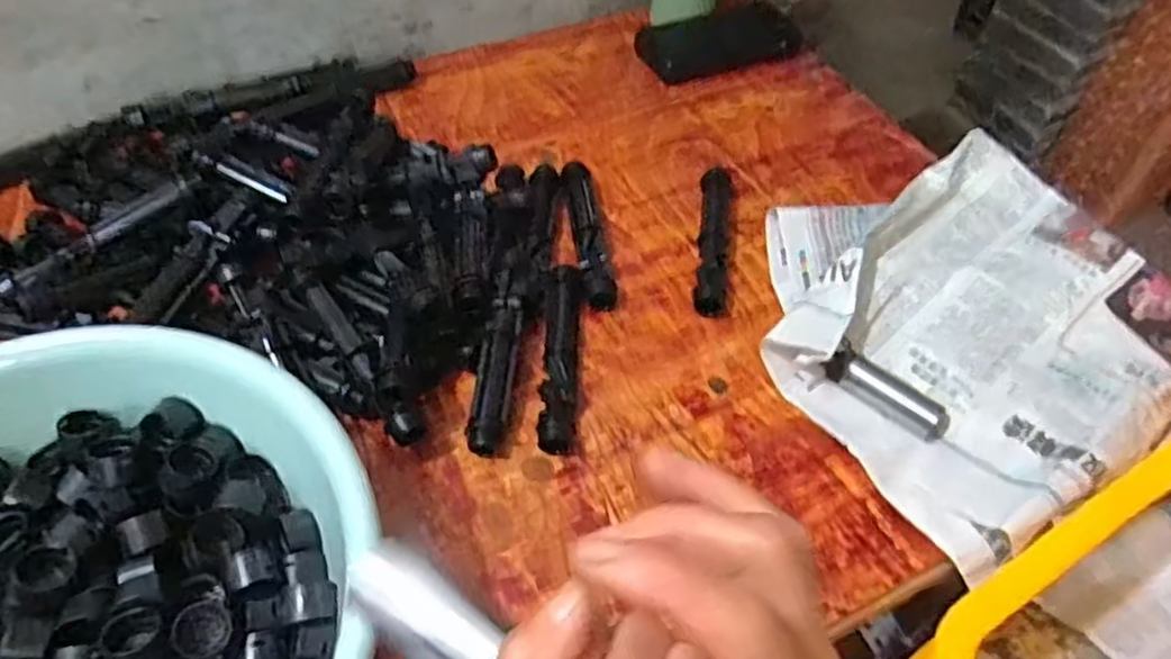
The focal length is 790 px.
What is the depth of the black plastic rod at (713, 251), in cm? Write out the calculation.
Opposite edges: (719, 166), (709, 317)
True span ≈ 11.6 cm
Span in pixels = √((719 − 709)² + (317 − 166)²) = 151 px
Distance from the camera = focal length × true span / span in pixels = 790 × 11.6 / 151 = 60.7 cm
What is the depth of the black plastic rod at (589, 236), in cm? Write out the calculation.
Opposite edges: (574, 161), (605, 311)
True span ≈ 11.7 cm
Span in pixels = √((605 − 574)² + (311 − 161)²) = 153 px
Distance from the camera = focal length × true span / span in pixels = 790 × 11.7 / 153 = 60.4 cm
